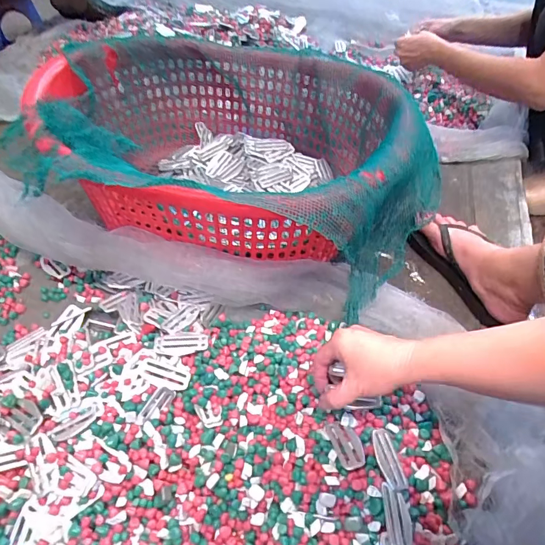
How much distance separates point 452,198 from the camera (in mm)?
780

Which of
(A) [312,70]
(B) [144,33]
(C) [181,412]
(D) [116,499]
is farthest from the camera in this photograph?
(B) [144,33]

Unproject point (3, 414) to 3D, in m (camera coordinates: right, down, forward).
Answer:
(-0.289, 0.152, 0.433)

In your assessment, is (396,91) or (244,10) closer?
(396,91)

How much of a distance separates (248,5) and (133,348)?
1.122m

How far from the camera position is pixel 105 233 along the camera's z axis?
0.550 metres

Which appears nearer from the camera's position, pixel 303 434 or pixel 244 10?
pixel 303 434

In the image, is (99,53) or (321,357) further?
(99,53)

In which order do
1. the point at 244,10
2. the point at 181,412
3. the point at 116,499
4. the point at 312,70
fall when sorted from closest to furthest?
the point at 116,499 → the point at 181,412 → the point at 312,70 → the point at 244,10

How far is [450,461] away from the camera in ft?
1.461

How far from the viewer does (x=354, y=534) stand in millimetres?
380

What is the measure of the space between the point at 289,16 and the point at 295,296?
36.62 inches

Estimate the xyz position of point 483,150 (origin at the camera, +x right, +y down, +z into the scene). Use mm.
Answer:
(420, -243, 806)

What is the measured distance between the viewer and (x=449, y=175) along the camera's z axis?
80.5 cm

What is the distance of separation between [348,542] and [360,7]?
1.272 m

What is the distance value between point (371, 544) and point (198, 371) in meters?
0.256

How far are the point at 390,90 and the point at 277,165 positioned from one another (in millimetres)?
218

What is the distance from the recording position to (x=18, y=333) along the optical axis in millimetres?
536

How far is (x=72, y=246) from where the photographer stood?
1.751ft

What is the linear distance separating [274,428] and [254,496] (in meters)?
0.074

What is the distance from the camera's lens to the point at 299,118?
0.733 metres

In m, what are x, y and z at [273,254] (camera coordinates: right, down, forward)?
(0.001, -0.024, 0.547)

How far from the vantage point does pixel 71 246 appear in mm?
533
